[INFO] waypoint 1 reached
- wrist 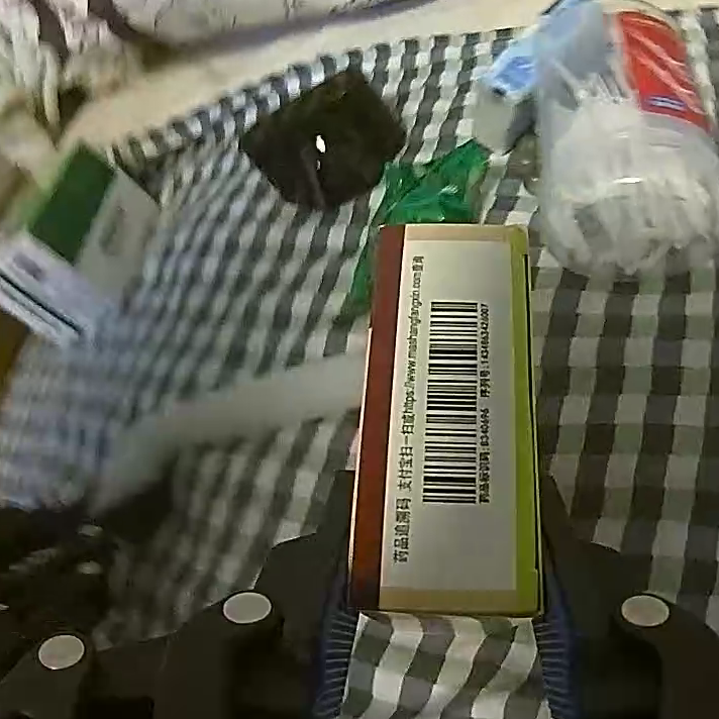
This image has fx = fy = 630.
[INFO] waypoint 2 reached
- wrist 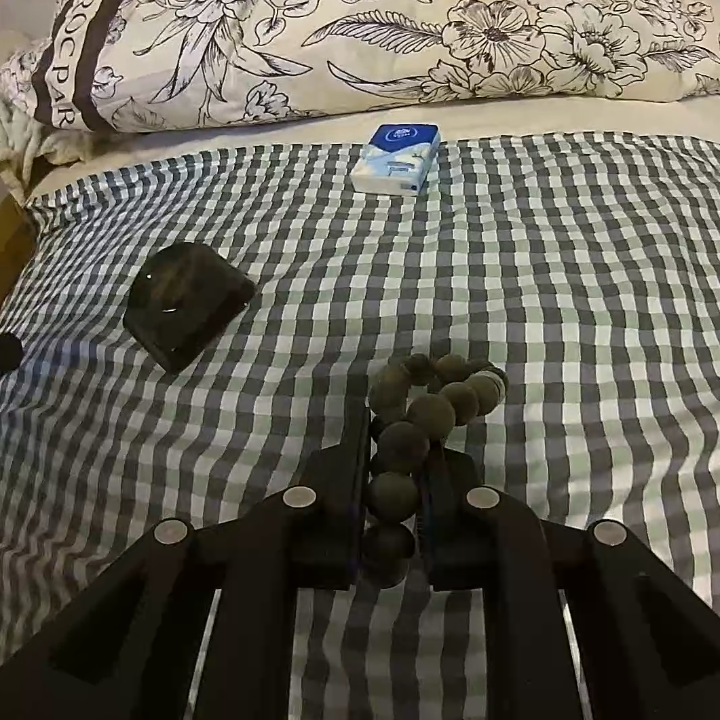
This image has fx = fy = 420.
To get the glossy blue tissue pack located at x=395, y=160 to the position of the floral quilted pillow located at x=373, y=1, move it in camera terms 2 centimetres left, 19 centimetres up and 3 centimetres forward.
